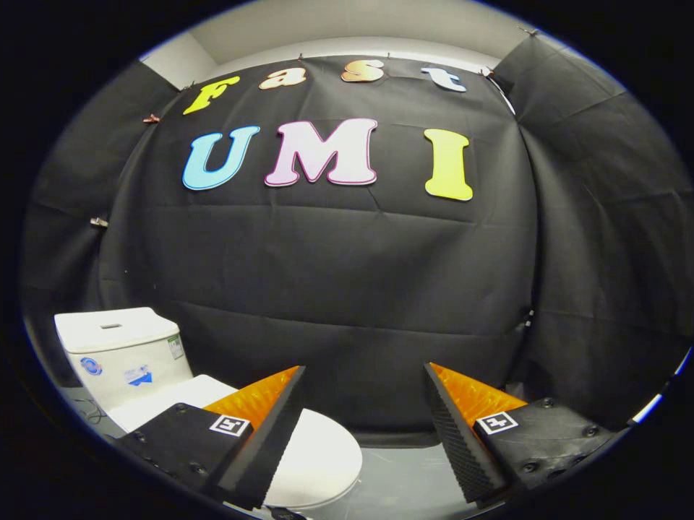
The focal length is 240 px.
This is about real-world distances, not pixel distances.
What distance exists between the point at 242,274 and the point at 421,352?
624 millimetres

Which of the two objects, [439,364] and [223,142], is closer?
[439,364]

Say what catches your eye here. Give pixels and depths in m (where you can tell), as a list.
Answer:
- white toilet lid [318,451]
- booth wall [347,289]: 0.678 m
- cistern [119,349]

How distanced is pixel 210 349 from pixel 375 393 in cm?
59.1

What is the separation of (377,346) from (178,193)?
38.45 inches

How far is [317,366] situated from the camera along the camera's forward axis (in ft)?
2.17

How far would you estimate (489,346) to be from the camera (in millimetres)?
629

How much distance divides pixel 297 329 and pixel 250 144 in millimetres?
780

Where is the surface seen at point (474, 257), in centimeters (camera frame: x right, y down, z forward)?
(39.1, -1.2, 65.6)

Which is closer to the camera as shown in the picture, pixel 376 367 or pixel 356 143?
pixel 376 367

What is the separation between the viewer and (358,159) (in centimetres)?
70.9

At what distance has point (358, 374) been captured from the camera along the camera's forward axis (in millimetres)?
651

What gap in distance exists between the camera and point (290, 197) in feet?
2.36

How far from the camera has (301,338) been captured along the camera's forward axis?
0.67 m

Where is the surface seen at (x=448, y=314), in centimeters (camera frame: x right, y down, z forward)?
(30.3, 18.7, 64.8)

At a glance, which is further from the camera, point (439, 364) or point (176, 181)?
point (176, 181)

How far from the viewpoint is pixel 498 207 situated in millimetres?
657

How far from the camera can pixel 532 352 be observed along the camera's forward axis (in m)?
0.55
